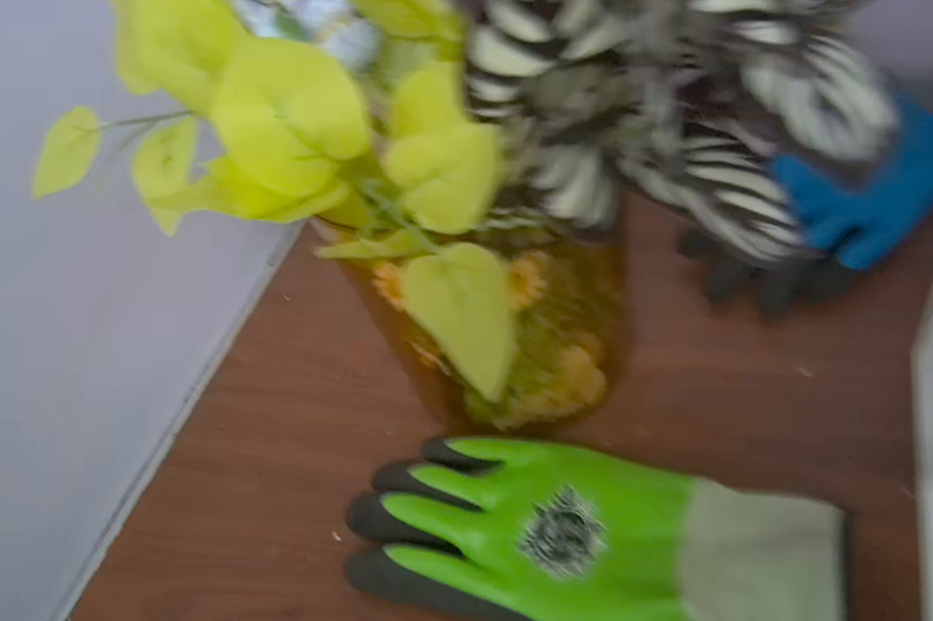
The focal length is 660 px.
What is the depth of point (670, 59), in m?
0.18
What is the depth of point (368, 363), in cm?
45.0
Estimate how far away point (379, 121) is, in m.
0.21
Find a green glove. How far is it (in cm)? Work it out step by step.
Position in the image: (564, 539)
Endpoints: (355, 500), (848, 610)
Apparent span = √((848 - 355)² + (610 - 500)²) = 505 px
Physical span ≈ 22.9 cm
Distance from the camera = focal length · physical span / apparent span = 660 · 22.9 / 505 = 29.9 cm
